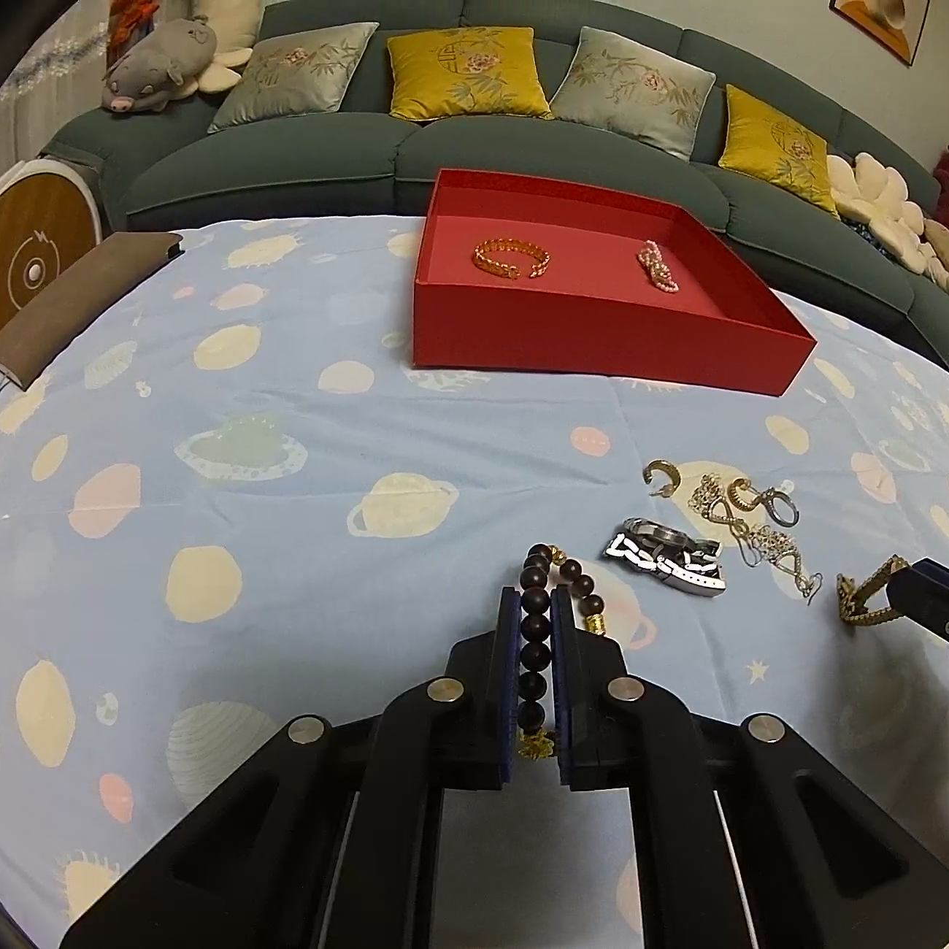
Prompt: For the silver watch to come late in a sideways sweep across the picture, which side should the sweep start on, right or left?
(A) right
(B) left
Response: B

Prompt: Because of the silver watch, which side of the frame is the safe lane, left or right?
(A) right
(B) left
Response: B

